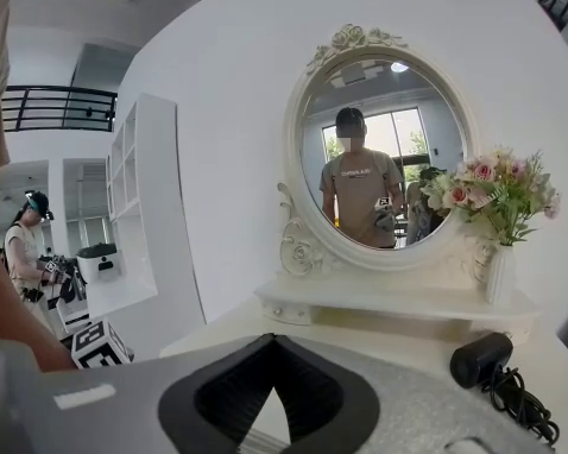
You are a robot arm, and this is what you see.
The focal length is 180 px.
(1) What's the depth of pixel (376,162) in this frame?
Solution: 446mm.
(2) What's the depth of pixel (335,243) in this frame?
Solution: 492mm.
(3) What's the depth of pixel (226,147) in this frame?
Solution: 713mm.
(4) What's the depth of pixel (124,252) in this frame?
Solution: 1152mm.
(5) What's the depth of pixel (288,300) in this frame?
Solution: 450mm.
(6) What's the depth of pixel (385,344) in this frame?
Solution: 325mm.
